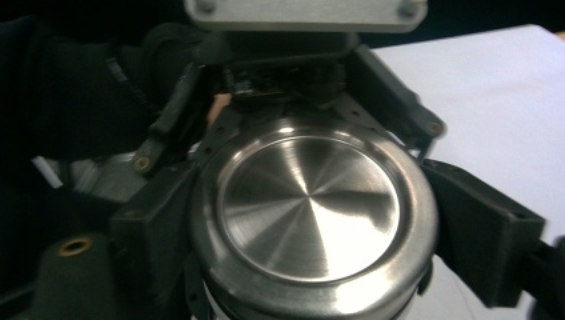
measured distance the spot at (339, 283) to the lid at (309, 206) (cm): 2.2
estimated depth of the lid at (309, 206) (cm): 8.3
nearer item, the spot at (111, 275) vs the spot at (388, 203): spot at (111, 275)
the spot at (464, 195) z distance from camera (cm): 7.8
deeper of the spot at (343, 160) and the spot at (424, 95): spot at (424, 95)
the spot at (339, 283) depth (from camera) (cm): 7.0
